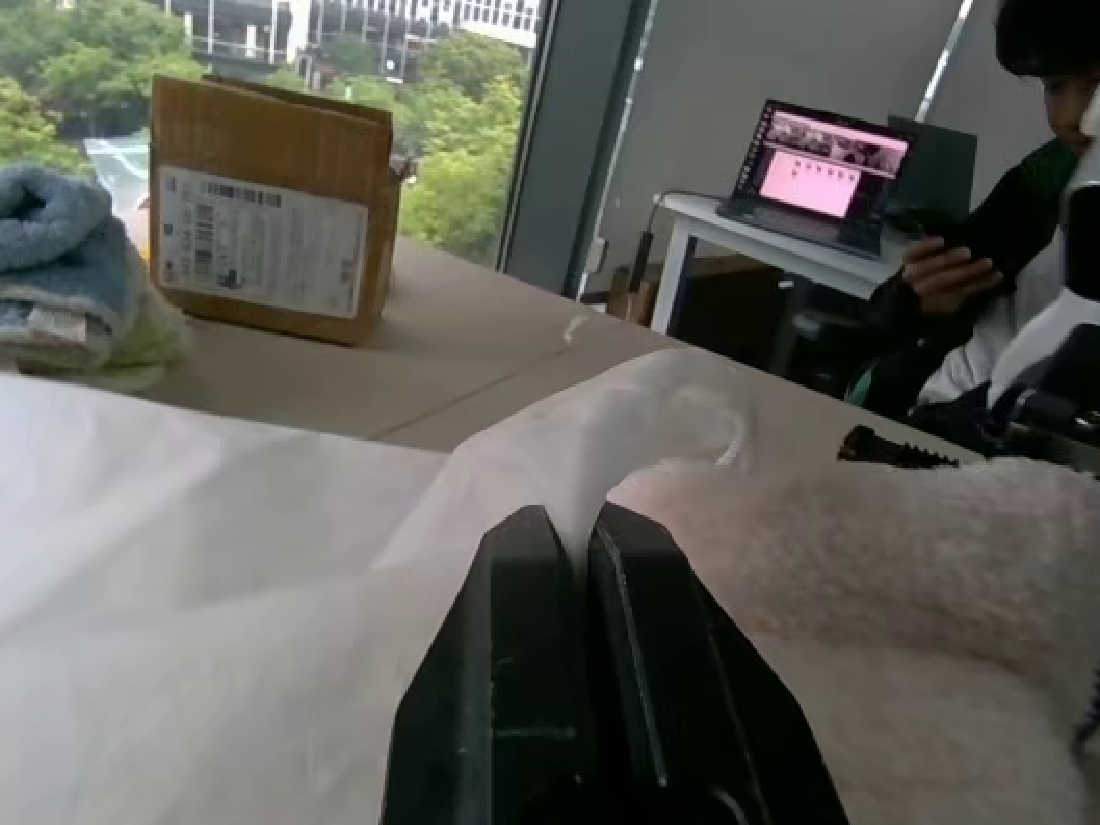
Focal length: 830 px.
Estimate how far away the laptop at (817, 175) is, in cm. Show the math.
True size ≈ 18.2 cm
Edge pixels: (747, 156), (889, 195)
Apparent size = √((889 - 747)² + (195 - 156)²) = 147 px
Distance from the camera = focal length × true size / apparent size = 830 × 18.2 / 147 = 102.8 cm
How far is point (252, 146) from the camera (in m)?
0.47
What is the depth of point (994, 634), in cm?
9.7
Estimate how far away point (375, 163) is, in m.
0.46
